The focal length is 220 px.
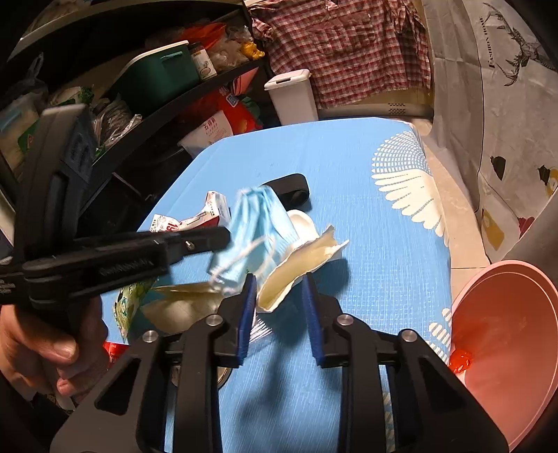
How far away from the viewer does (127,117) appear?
365mm

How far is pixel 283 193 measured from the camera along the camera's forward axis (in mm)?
229

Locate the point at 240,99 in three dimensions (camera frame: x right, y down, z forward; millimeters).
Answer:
(-170, -577, 823)

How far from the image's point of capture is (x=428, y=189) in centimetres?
20.3

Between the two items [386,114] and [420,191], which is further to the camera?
[386,114]

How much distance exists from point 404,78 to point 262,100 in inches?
30.50

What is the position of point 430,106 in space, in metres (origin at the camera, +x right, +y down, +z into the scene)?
(0.828, -0.667, 0.810)

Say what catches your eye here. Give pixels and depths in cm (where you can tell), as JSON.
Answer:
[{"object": "white pedal bin", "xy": [293, 93], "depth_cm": 79.5}, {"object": "pink basin", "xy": [506, 330]}, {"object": "torn white wrapper", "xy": [299, 265], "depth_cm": 14.2}, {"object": "mask", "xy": [258, 222], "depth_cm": 17.3}]

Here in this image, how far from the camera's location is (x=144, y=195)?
0.522 m

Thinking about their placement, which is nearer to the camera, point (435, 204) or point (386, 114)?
point (435, 204)

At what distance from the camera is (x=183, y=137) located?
545mm

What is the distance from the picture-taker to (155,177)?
0.553m

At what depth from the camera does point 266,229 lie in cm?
17.0

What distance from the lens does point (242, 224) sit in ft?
0.573

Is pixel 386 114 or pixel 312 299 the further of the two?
pixel 386 114

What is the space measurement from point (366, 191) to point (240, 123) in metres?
0.723

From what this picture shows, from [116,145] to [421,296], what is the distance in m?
0.505

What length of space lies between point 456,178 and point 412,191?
0.621m
